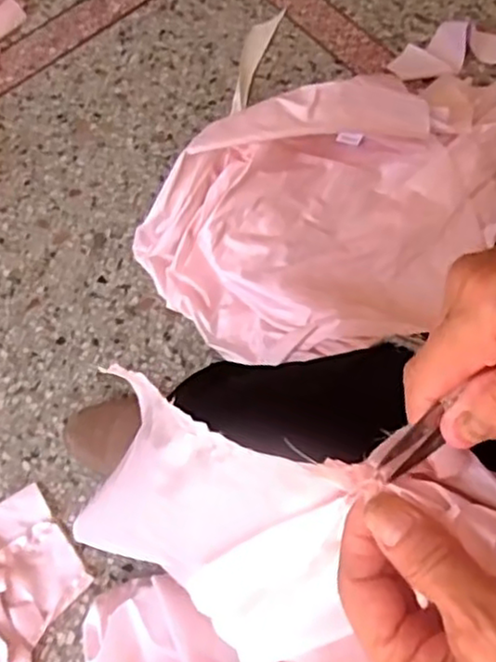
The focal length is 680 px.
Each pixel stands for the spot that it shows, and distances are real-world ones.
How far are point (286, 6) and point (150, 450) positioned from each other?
89.4 cm

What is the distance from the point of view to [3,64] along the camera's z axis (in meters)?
0.991

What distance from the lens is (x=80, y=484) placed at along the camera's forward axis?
801 mm

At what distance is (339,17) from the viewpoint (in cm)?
105.4

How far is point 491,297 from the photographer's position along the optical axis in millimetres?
246

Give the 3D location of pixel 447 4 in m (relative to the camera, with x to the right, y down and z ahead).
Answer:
(0.313, -0.516, 1.069)

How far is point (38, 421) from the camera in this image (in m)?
0.821

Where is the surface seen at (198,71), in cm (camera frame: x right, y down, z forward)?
(-7.4, -38.7, 100.4)

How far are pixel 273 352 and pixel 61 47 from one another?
0.584 metres

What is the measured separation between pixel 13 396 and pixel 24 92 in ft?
1.497

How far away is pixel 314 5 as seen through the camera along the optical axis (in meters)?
1.058

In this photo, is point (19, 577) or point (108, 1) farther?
point (108, 1)

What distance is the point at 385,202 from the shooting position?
0.894 metres

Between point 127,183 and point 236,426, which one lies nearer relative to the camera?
point 236,426

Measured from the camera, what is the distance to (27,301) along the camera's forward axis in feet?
2.858

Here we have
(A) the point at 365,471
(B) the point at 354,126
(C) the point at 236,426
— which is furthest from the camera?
(B) the point at 354,126

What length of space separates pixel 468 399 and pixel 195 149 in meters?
0.597

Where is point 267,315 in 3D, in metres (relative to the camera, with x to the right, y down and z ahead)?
(0.023, -0.020, 0.827)

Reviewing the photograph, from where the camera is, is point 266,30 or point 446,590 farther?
point 266,30

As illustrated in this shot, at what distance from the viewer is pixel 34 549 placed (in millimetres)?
768

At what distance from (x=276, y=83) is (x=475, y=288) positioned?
32.70 inches

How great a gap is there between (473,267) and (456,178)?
2.298 ft

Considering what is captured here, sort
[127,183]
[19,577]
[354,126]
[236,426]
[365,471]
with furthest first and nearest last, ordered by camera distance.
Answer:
[127,183] → [354,126] → [19,577] → [236,426] → [365,471]
